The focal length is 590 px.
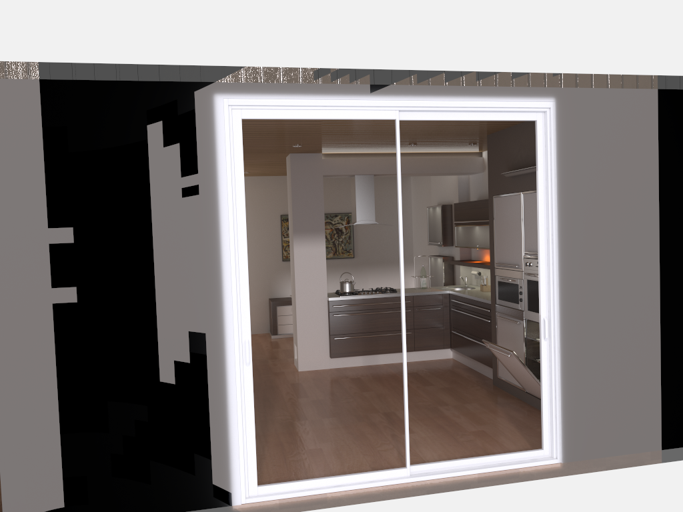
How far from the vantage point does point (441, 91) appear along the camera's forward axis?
400cm

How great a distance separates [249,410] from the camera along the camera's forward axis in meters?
3.84

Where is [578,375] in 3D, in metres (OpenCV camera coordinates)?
(1.72, 0.87, 4.30)

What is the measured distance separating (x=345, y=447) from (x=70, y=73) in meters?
3.34

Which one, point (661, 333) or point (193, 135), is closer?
point (193, 135)

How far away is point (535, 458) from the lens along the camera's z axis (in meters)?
4.31

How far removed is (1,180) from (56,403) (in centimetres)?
136

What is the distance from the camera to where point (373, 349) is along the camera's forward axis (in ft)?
24.5

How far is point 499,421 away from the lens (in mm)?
5263

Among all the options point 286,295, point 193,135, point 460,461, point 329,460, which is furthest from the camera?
point 286,295

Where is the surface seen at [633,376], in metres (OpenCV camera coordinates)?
(2.17, 0.89, 4.39)

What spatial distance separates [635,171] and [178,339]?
11.3ft

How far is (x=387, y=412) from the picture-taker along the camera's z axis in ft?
18.4

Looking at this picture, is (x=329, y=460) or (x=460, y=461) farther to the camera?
(x=329, y=460)

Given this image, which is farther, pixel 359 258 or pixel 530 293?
pixel 359 258

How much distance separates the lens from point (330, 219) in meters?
10.4

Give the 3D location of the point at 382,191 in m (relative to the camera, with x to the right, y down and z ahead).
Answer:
(0.73, -1.15, 10.55)

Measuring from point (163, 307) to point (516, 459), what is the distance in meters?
2.71

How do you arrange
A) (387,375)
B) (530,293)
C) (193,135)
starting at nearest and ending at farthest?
(193,135), (530,293), (387,375)

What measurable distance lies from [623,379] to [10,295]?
13.8 ft

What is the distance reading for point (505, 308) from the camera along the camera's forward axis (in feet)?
20.0

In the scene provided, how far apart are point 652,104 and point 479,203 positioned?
3.00m

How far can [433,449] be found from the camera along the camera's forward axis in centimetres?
464
